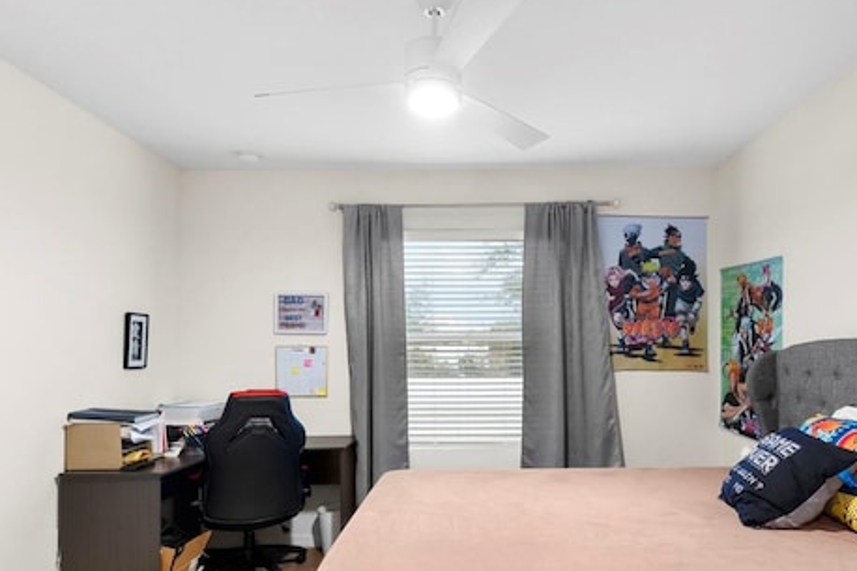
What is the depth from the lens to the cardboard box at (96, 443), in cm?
276.4
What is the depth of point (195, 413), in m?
3.41
